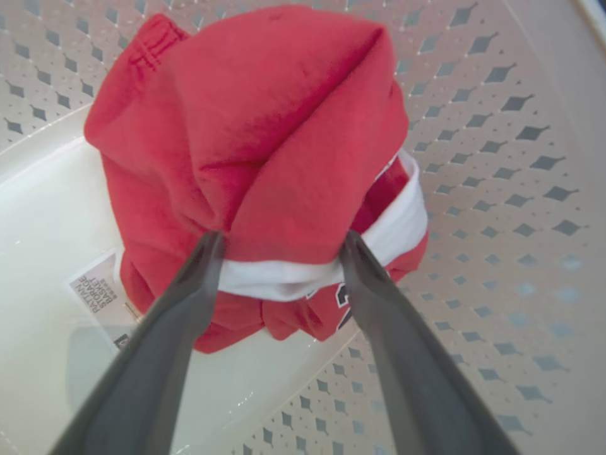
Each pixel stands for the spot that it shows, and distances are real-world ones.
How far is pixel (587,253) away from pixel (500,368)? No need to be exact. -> 5 cm
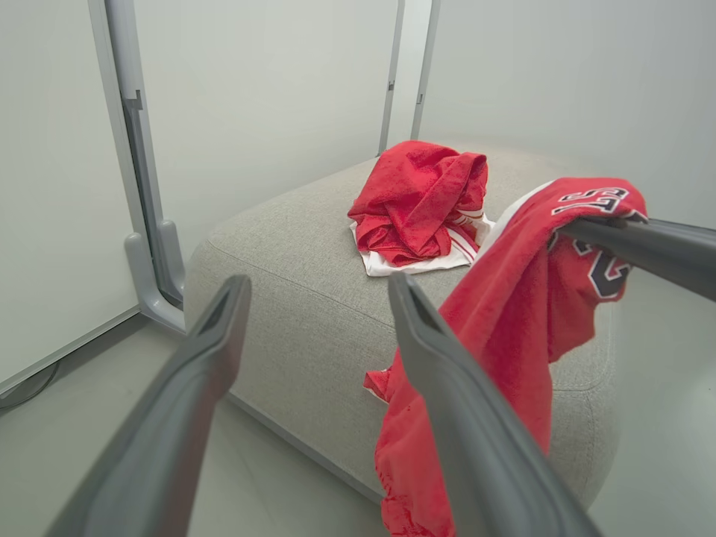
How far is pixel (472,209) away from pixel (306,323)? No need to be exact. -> 23 cm
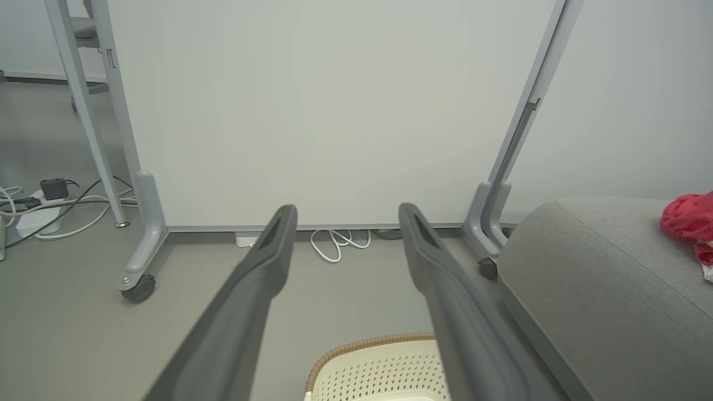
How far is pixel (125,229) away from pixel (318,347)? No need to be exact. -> 71 cm
